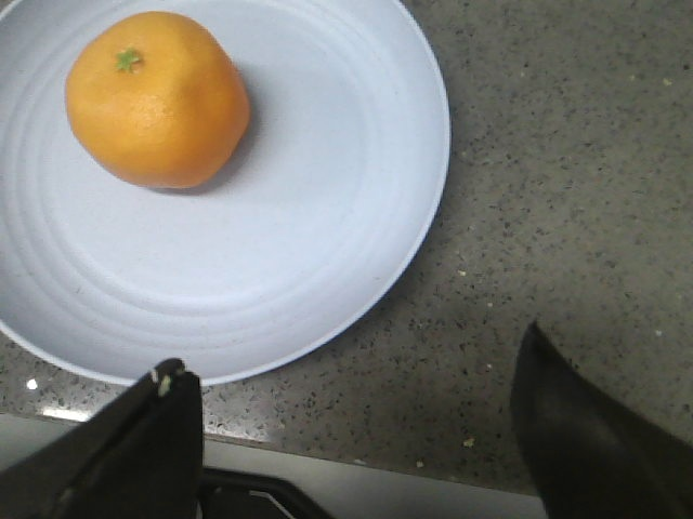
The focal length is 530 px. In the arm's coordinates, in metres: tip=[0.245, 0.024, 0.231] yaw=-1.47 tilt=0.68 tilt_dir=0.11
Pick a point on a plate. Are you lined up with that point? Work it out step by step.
Plate: pixel (232, 275)
Going straight down, the gripper lands at: (360, 410)
Offset right in the picture ≈ -0.057 m
Offset up in the picture ≈ 0.061 m
Picture right, in the arm's axes = (cos(yaw), sin(yaw)) = (cos(-1.47), sin(-1.47)) = (0.101, -0.995)
Picture up, in the arm's axes = (-sin(yaw), cos(yaw)) = (0.995, 0.101)
Move = offset right × picture right + offset up × picture up = -0.057 × (0.101, -0.995) + 0.061 × (0.995, 0.101) = (0.055, 0.063) m
New position = tip + move = (0.245, 0.024) + (0.055, 0.063) = (0.300, 0.087) m
Distance to move = √(0.055² + 0.063²) = 0.084 m
Lined up (within 0.02 m)? 0.084 ≥ 0.02, so no
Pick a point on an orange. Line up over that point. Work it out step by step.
Orange: pixel (157, 103)
Going straight down, the gripper lands at: (360, 410)
Offset right in the picture ≈ -0.075 m
Offset up in the picture ≈ 0.115 m
Picture right, in the arm's axes = (cos(yaw), sin(yaw)) = (cos(-1.47), sin(-1.47)) = (0.101, -0.995)
Picture up, in the arm's axes = (-sin(yaw), cos(yaw)) = (0.995, 0.101)
Move = offset right × picture right + offset up × picture up = -0.075 × (0.101, -0.995) + 0.115 × (0.995, 0.101) = (0.107, 0.086) m
New position = tip + move = (0.245, 0.024) + (0.107, 0.086) = (0.352, 0.110) m
Distance to move = √(0.107² + 0.086²) = 0.137 m
Lined up before moving (within 0.02 m)? 0.137 ≥ 0.02, so no
